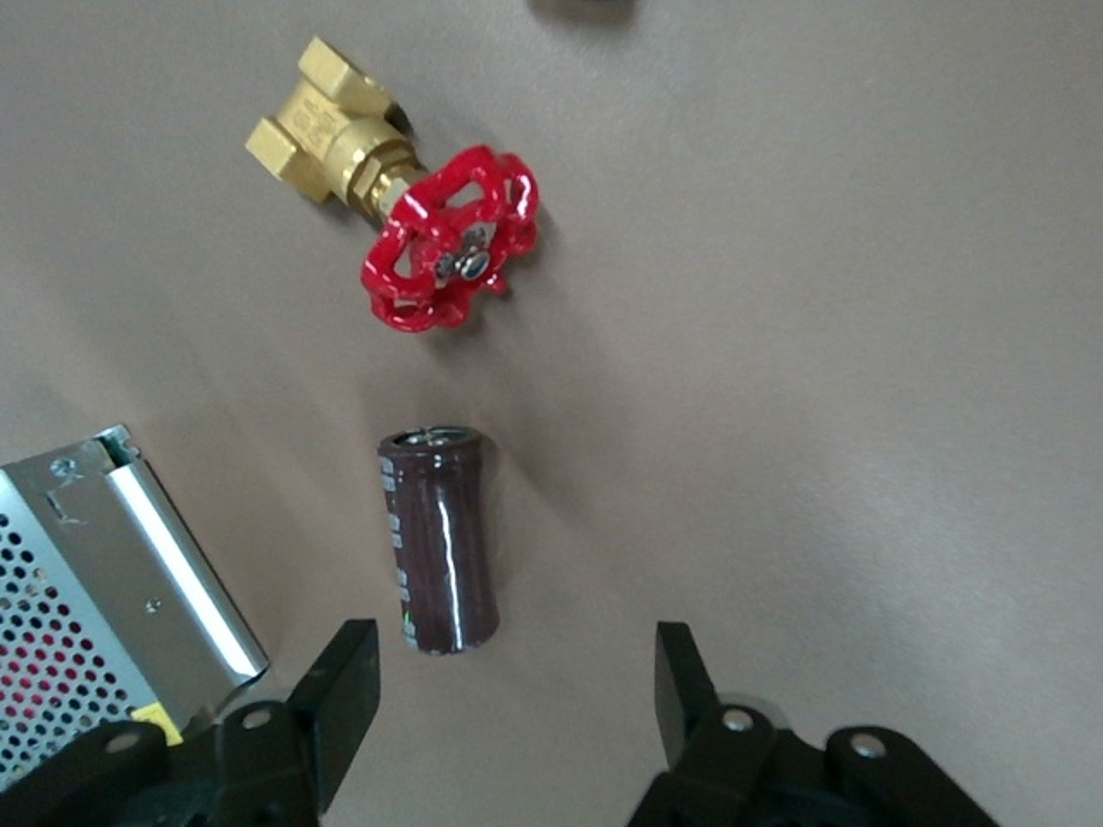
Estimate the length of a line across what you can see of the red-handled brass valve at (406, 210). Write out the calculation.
Real size ≈ 7.1 cm
Edges: (263, 119), (503, 272)
Size in pixels = √((503 - 263)² + (272 - 119)²) = 285 px
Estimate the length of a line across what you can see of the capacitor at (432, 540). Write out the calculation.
Real size ≈ 2.6 cm
Edges: (393, 546), (483, 534)
Size in pixels = √((483 - 393)² + (546 - 534)²) = 91 px
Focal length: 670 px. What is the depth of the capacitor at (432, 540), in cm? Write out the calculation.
Distance = focal length × real size / size in pixels = 670 × 2.6 / 91 = 19.1 cm
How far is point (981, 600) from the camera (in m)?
0.200
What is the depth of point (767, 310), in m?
0.188
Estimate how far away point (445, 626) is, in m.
0.190
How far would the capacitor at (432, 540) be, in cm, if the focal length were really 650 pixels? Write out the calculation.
Distance = focal length × real size / size in pixels = 650 × 2.6 / 91 = 18.6 cm
